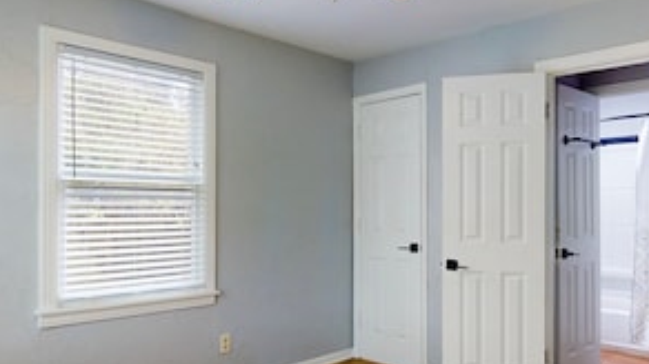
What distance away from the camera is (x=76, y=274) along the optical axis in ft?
9.91

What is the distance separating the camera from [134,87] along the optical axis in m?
3.28

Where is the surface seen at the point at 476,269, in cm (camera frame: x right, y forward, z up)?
(95, 324, -55)

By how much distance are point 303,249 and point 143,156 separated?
1.33 meters

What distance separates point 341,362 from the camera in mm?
4168

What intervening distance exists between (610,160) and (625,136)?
0.26 metres

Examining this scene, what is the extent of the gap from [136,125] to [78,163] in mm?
391

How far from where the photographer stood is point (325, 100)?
422 centimetres

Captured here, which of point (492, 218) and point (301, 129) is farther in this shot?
point (301, 129)

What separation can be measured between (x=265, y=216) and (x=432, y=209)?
1.17m

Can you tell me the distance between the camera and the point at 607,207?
4846 millimetres

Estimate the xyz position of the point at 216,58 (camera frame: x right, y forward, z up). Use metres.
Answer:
(-0.65, 3.62, 0.77)

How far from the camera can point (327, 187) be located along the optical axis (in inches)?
166

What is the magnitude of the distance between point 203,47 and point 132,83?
517 mm

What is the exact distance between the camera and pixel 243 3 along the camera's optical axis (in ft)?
10.7

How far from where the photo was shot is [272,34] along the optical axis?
12.5 ft

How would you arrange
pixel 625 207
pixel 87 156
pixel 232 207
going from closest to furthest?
pixel 87 156
pixel 232 207
pixel 625 207

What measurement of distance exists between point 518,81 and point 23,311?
116 inches

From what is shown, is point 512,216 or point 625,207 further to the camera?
point 625,207

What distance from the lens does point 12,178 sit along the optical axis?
2838 millimetres

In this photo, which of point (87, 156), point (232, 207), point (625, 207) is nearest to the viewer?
point (87, 156)

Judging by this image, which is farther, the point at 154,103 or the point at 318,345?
the point at 318,345

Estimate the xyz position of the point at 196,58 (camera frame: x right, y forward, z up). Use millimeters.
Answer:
(-755, 3511, 748)
